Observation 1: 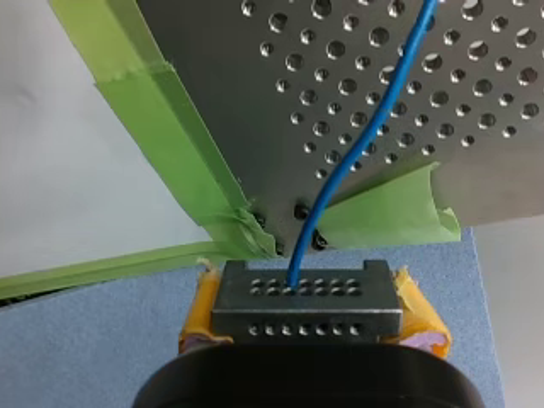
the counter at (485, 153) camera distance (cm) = 27
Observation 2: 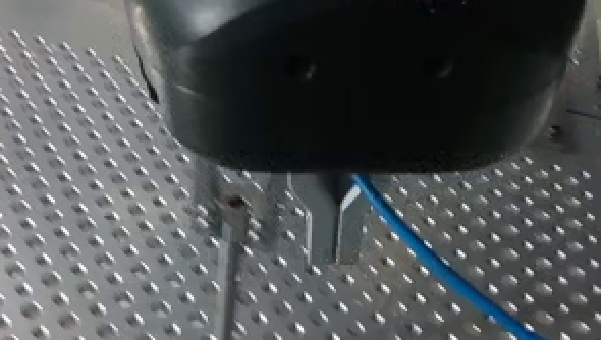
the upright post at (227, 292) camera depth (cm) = 25
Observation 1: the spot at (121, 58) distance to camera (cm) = 26
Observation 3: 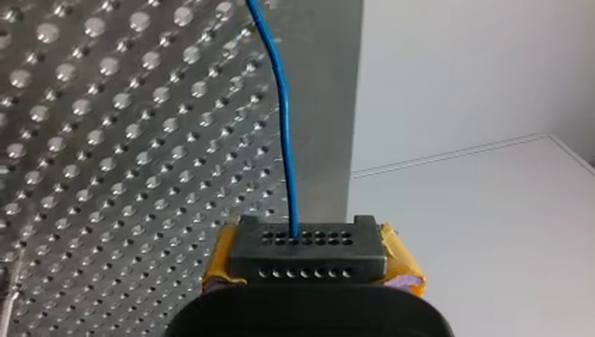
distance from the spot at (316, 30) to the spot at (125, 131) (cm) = 12
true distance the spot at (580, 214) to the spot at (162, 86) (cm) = 125
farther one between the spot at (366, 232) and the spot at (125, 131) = spot at (125, 131)
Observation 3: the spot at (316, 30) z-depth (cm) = 22
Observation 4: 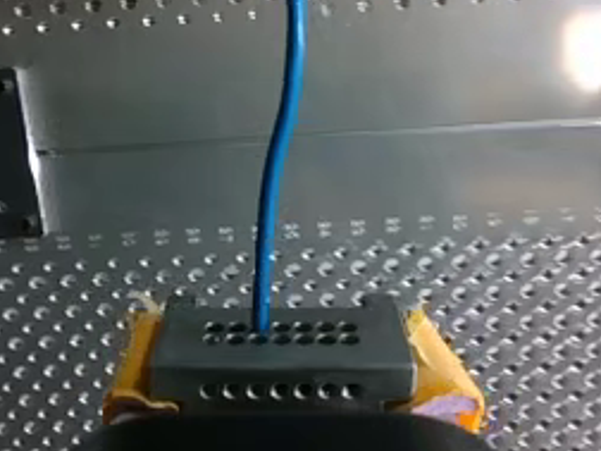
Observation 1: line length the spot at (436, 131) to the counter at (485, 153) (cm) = 3
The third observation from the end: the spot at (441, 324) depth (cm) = 33
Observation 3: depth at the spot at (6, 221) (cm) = 25
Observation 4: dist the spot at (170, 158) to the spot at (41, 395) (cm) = 18
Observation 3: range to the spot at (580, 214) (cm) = 115
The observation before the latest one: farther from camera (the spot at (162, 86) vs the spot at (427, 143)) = spot at (427, 143)
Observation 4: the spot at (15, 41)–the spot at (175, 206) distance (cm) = 13
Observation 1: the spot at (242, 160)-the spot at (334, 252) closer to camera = spot at (242, 160)
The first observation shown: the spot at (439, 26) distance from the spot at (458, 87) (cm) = 3
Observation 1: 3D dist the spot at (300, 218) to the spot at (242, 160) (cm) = 5
